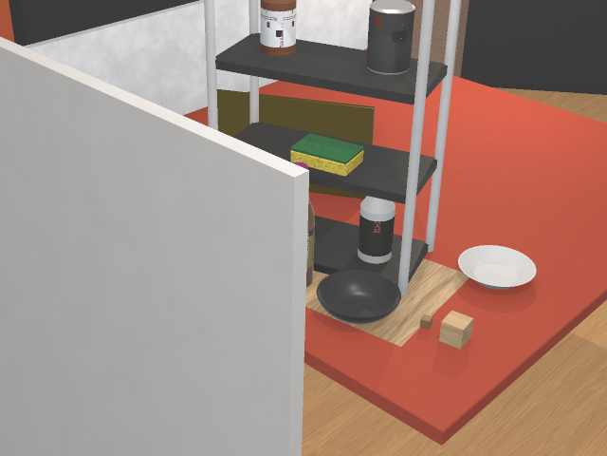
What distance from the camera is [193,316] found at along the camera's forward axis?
1019 mm

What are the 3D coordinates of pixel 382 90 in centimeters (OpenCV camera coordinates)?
(12.7, -22.0, 144.7)

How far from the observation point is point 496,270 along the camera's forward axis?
5.511 feet

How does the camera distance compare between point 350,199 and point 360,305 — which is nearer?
point 360,305

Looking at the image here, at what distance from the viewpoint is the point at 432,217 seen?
170.0 cm

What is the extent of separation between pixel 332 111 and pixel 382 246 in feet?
1.068

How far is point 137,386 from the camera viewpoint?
1174 mm

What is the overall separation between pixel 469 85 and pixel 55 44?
114.9cm

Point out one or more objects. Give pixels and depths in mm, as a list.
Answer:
- plate [497, 266]: 1691 mm
- can [390, 36]: 1466 mm

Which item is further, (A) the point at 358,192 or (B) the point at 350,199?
(B) the point at 350,199

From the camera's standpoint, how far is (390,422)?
2.285m

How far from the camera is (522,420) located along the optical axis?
2301 millimetres

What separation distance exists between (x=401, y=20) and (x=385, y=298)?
1.555 feet

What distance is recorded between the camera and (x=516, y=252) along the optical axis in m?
1.699

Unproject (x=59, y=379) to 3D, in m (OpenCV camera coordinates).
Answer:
(-0.363, 0.225, 1.341)

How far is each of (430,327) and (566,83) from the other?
9.964 ft

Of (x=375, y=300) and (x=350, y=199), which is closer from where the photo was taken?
(x=375, y=300)

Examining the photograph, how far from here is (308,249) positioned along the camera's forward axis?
158.6cm
